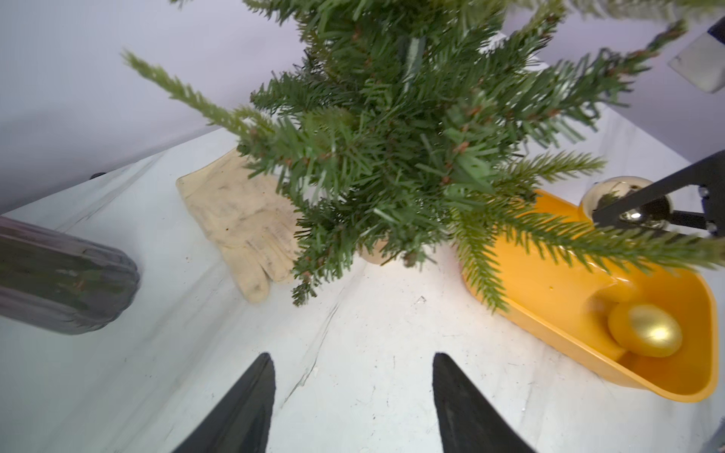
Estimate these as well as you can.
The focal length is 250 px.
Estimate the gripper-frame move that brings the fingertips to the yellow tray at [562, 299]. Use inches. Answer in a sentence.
The gripper should go 10.9 inches right, 5.9 inches down and 7.8 inches forward.
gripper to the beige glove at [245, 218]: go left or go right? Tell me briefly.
The beige glove at [245, 218]? left.
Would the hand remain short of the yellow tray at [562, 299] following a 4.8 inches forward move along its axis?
Yep
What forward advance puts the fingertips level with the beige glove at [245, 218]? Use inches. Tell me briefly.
Close to 11.4 inches.
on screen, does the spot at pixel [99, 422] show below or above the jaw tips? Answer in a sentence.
In the image, the spot at pixel [99, 422] is below the jaw tips.
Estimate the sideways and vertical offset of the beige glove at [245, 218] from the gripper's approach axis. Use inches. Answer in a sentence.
It's 6.7 inches left and 3.2 inches down.
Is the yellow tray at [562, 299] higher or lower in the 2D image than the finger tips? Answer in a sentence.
In the 2D image, the yellow tray at [562, 299] appears higher than the finger tips.
